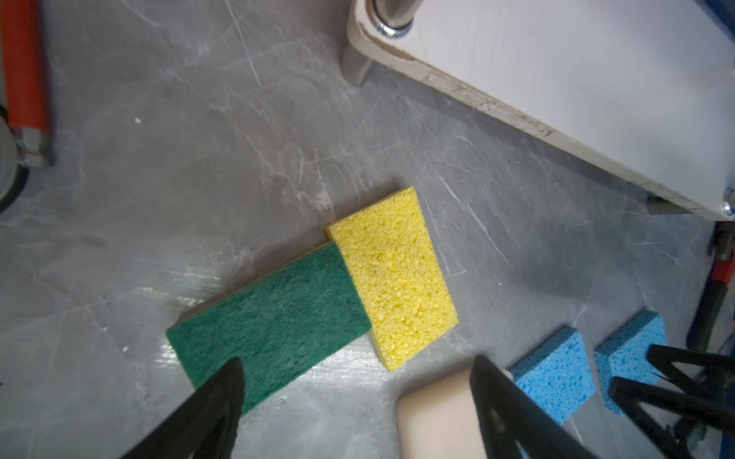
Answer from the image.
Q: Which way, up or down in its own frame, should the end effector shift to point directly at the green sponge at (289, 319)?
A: down
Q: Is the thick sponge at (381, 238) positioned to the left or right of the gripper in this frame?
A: right
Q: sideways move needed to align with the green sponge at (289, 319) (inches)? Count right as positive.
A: -1.8
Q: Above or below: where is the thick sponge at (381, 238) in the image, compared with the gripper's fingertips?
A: above
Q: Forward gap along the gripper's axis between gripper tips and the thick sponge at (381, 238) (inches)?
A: 4.4
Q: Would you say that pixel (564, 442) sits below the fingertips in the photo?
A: yes
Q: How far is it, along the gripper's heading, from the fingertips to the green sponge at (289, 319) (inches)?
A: 2.5
